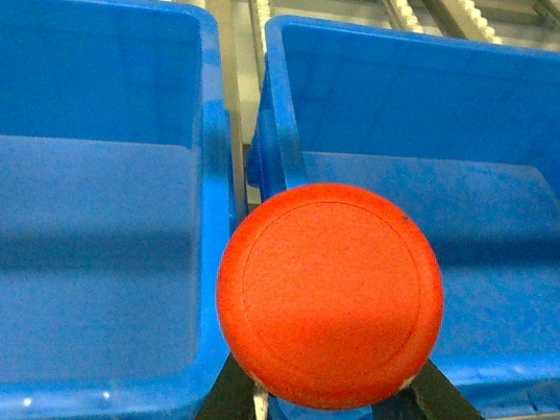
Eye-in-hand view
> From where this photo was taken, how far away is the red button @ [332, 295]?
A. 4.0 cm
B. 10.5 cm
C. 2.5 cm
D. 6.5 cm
D
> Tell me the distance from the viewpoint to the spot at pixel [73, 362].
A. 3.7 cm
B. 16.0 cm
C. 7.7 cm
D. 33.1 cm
D
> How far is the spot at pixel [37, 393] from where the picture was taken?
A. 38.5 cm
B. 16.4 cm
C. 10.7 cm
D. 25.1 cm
B
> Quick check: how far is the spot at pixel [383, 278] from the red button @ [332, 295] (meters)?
0.009 m
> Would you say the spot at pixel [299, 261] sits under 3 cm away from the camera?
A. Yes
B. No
B
